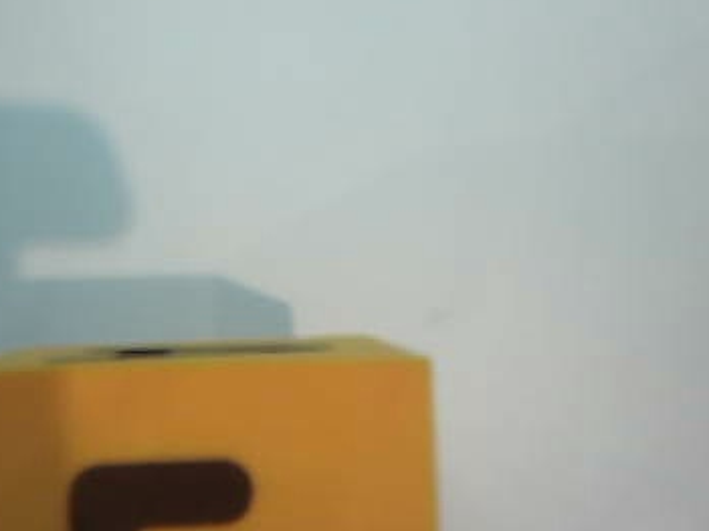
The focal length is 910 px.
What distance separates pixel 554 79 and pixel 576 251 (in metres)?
0.032

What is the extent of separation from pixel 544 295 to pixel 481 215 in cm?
1.8

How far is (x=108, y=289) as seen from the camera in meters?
0.162

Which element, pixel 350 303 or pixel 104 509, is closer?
pixel 104 509

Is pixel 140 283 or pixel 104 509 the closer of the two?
pixel 104 509

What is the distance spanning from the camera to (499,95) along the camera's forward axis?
0.171 meters

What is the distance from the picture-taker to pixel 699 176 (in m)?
0.174

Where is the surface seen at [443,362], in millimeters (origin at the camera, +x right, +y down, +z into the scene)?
(16, 17, 168)

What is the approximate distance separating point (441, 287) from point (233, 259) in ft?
0.125

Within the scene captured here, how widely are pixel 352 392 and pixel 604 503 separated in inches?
4.17

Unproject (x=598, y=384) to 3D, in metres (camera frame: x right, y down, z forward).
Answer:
(0.043, 0.021, 0.170)

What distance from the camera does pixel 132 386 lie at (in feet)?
0.251

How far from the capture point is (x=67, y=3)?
164 mm

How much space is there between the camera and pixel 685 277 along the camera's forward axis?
0.567ft

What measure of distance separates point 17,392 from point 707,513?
0.446ft

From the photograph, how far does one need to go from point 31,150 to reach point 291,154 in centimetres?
4.7

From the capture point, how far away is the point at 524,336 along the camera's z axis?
16.9 centimetres

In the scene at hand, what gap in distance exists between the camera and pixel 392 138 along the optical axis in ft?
0.553

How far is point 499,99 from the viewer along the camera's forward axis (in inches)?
6.73

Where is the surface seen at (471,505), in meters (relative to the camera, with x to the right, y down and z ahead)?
(0.020, 0.042, 0.167)
